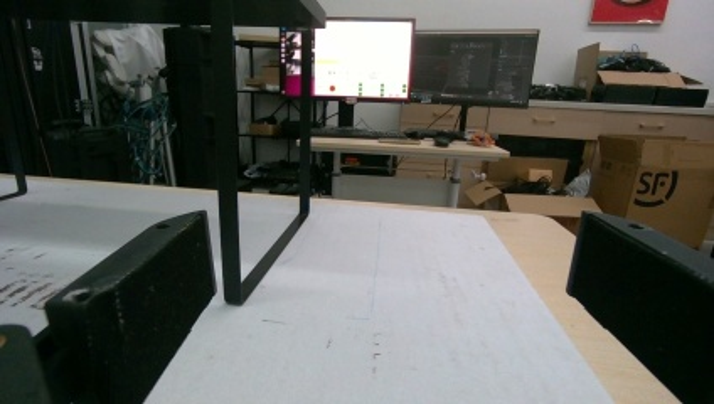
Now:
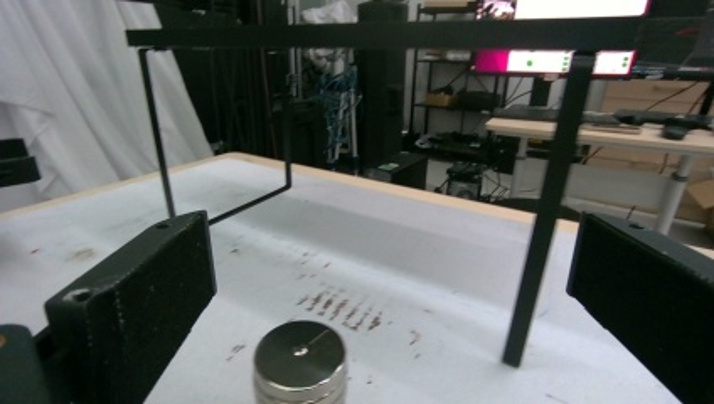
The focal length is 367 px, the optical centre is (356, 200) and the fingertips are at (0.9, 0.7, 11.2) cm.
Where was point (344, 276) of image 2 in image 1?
[59, 263]
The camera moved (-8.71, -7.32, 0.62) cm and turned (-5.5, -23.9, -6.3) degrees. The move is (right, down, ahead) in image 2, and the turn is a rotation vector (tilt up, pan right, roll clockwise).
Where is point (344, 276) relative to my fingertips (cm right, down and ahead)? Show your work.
Same point in image 1: (59, 263)
Lens distortion: small
Corrected for the turn = (59, 263) rotated by (5.5, 23.9, 6.3) degrees = (256, 199)
Parallax in x = 256 - 344 = -88 px
Pixels from centre = 256 - 356 = -100 px
Depth = (focal length * move right - pixels from centre * move ahead) / parallax = (367 * (-8.71) - (-100) * 0.62) / (-88) = (-3196.57 - (-62)) / (-88) = -3134.57 / (-88) = 35.6 cm
Right of the camera = (x - centre x) * depth / focal length = (344 - 356) * 35.6 / 367 = -1.2 cm
Down from the camera = (y - centre y) * depth / focal length = (276 - 200) * 35.6 / 367 = 7.4 cm
Offset = (right, down, depth) - fingertips = (-1.2, 7.4, 35.6) - (0.9, 0.7, 11.2) = (-2.1, 6.7, 24.4) cm
Between the fingers? no
